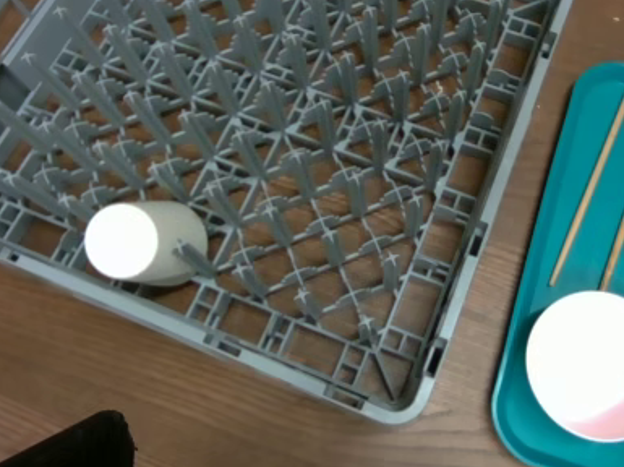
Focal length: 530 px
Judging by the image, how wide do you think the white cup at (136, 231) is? Approx. 6.2 centimetres.
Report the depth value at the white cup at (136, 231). Approx. 39.1 centimetres.
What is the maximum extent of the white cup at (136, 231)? Approx. 9.7 centimetres.
